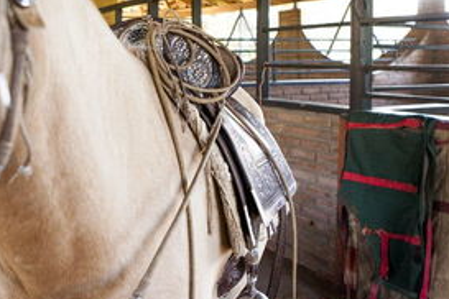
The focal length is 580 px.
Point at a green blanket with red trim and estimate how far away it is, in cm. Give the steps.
Pixel: (390, 194)
Endpoints: (384, 115), (400, 291)
Span in pixels = sqrt((400 - 384)**2 + (291 - 115)**2) = 177 px
Physical span ~ 81.0 cm
Distance from the camera = focal length * physical span / span in pixels = 580 * 81.0 / 177 = 265.4 cm
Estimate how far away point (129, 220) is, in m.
1.216
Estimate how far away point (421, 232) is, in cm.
251.0
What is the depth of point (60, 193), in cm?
109.2
